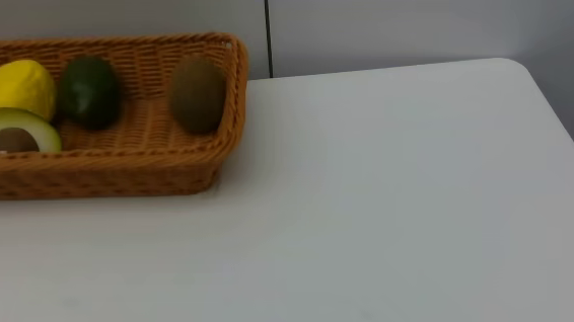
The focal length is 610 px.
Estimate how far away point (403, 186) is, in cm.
53.9
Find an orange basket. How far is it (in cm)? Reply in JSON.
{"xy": [116, 167], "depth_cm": 48.4}
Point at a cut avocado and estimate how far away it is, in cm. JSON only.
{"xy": [9, 135], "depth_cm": 52.1}
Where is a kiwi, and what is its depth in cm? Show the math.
Pixel: (198, 93)
Edge pixels: (197, 56), (197, 134)
Apparent size = 134 - 56 = 78 px
Actual size ≈ 7.2 cm
Distance from the camera = focal length · actual size / apparent size = 610 · 7.2 / 78 = 56.3 cm
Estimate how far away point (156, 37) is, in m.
0.595
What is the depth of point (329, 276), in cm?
47.4
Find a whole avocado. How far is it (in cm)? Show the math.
Pixel: (89, 90)
Edge pixels: (88, 56), (88, 129)
Apparent size = 129 - 56 = 73 px
Actual size ≈ 6.9 cm
Distance from the camera = focal length · actual size / apparent size = 610 · 6.9 / 73 = 57.7 cm
